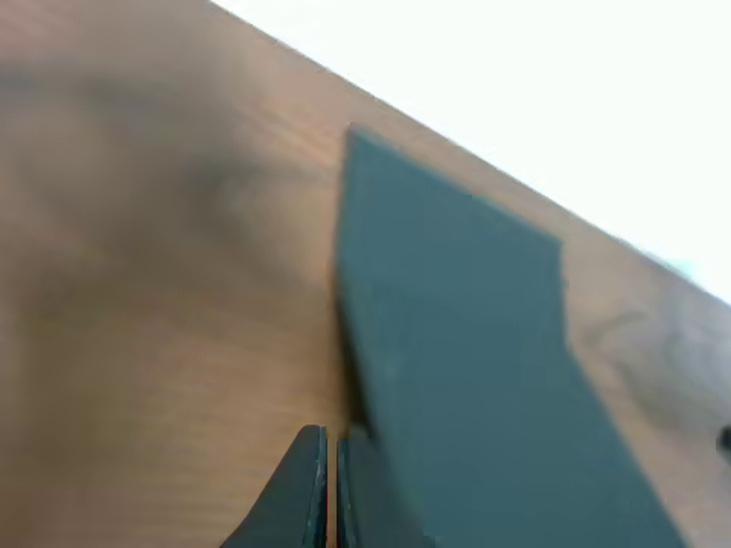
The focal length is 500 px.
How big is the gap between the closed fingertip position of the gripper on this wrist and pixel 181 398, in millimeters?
106

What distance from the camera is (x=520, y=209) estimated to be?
0.37m

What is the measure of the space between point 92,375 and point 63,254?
0.04 m

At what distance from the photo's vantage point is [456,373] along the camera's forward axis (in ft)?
0.90

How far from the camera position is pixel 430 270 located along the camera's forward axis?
28.7cm

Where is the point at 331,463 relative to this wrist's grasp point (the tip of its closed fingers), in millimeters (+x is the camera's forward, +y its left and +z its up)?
(116, 7, -47)

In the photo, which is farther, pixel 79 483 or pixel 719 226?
pixel 719 226

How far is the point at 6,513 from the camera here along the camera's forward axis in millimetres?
139

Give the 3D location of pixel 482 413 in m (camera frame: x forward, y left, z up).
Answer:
(0.275, -0.063, -0.076)

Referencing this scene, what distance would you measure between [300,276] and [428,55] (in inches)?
6.43

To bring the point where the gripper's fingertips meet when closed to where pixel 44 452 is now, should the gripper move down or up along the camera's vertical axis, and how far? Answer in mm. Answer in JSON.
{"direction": "down", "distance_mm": 23}

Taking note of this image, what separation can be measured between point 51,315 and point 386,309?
0.15 metres

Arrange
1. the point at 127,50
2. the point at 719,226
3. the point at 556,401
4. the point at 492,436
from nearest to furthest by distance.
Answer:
the point at 127,50
the point at 492,436
the point at 556,401
the point at 719,226

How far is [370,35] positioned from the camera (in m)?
0.28

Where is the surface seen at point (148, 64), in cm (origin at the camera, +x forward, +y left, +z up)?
(20.3, 9.2, 8.9)

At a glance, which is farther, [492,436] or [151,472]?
[492,436]

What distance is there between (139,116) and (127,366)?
10.0 cm

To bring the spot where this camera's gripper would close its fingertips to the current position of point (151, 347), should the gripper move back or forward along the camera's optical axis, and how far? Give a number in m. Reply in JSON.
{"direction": "forward", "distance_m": 0.083}

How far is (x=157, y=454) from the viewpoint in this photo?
171mm

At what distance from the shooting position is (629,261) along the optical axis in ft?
1.54

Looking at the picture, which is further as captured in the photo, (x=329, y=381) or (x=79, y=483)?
(x=329, y=381)

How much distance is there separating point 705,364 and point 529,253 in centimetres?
31.1

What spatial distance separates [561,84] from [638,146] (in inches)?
3.78

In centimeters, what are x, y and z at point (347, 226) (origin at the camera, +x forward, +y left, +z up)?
(25.4, 0.9, 2.5)

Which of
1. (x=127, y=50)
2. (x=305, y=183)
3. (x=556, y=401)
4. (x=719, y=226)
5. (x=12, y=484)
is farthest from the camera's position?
(x=719, y=226)

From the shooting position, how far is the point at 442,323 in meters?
0.28

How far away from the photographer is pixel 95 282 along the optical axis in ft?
0.56
